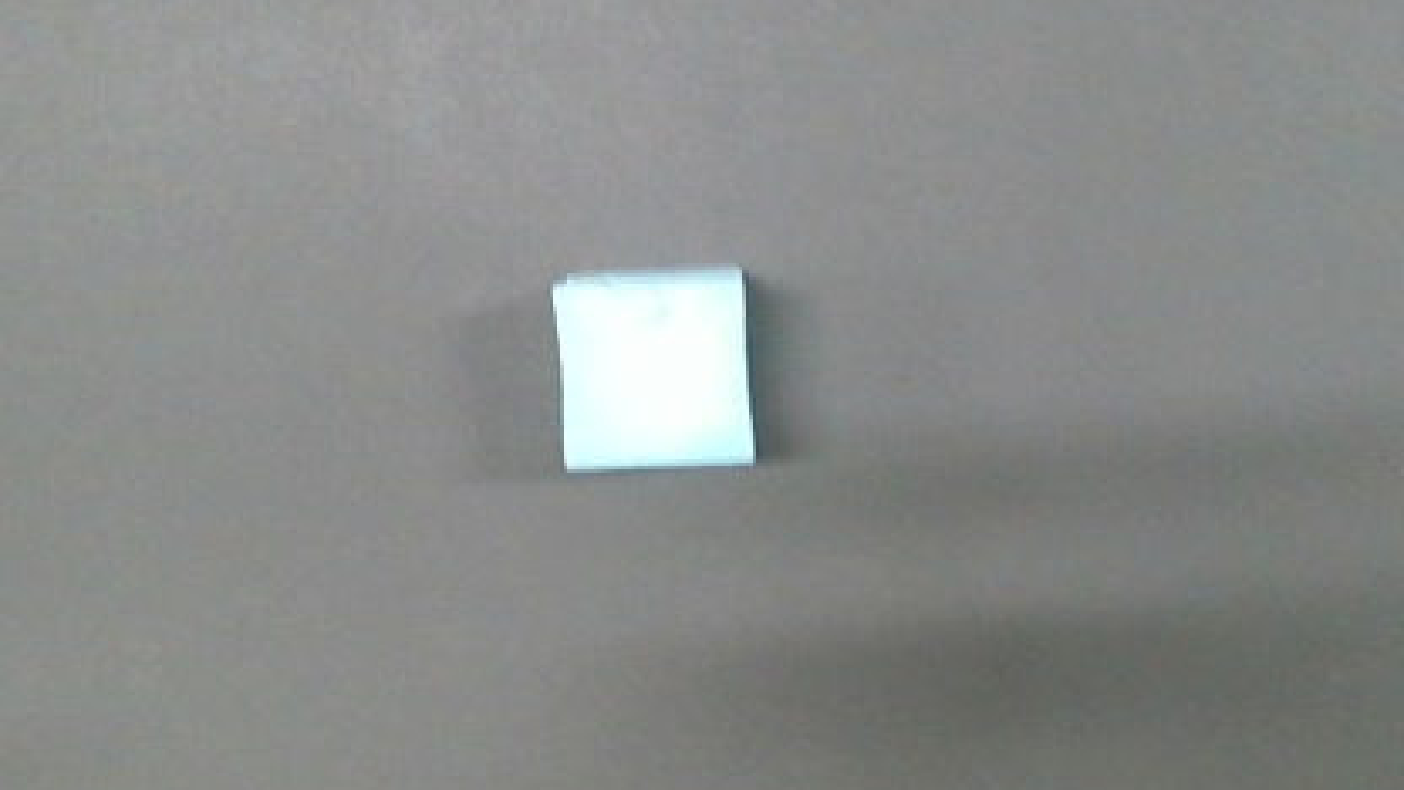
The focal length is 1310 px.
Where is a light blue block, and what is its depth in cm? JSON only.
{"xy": [653, 342], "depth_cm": 43.0}
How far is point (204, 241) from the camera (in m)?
0.463
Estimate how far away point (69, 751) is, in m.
0.504
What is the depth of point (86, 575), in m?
0.489
